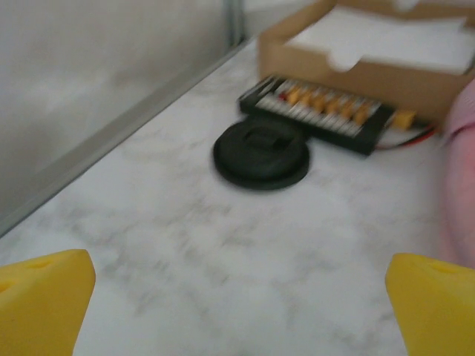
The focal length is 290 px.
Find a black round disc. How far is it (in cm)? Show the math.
Pixel: (261, 153)
Edges: (213, 146), (308, 161)
Apparent size = √((308 - 213)² + (161 - 146)²) = 96 px
Actual size ≈ 8.6 cm
Depth = focal length · actual size / apparent size = 290 · 8.6 / 96 = 26.0 cm
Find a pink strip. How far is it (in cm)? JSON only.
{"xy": [462, 185], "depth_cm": 18.2}
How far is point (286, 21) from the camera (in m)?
0.37
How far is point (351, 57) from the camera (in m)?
0.31
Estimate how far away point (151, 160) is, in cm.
27.3
